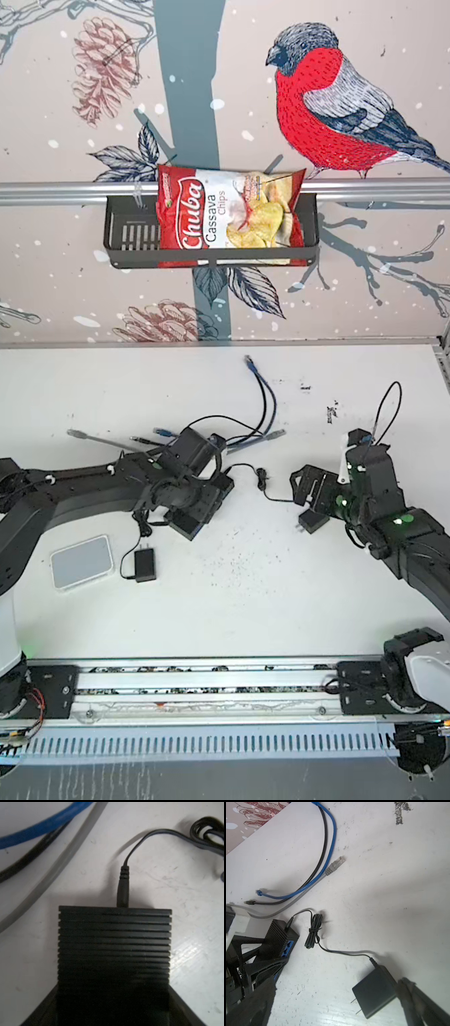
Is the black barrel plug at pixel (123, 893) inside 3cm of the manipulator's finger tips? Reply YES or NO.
NO.
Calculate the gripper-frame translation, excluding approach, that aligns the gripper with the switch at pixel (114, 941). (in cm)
0.2cm to the right, then 4.1cm up.
